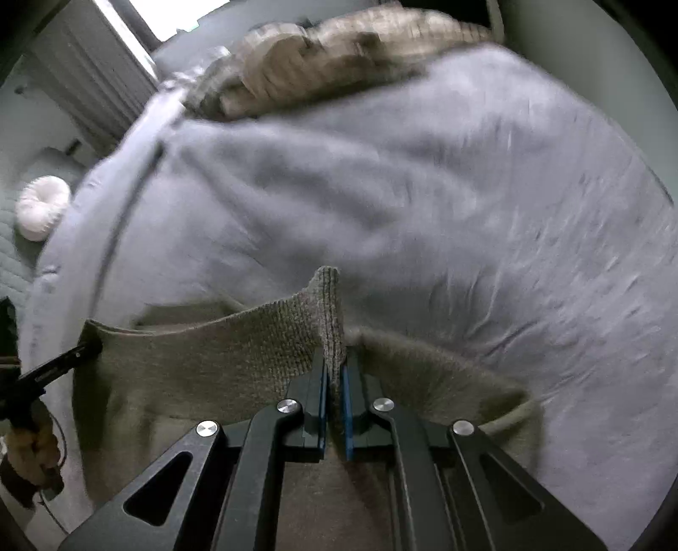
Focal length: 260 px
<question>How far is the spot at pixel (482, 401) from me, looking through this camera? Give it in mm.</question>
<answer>About 115mm from the camera.</answer>
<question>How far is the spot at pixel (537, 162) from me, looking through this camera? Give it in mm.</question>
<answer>About 153mm from the camera.</answer>
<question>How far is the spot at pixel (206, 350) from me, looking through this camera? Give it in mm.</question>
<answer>About 164mm from the camera.</answer>
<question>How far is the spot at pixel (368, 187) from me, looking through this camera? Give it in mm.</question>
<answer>About 194mm from the camera.</answer>
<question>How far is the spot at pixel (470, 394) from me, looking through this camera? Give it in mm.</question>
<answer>About 119mm from the camera.</answer>
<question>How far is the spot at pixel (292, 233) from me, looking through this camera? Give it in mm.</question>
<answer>About 208mm from the camera.</answer>
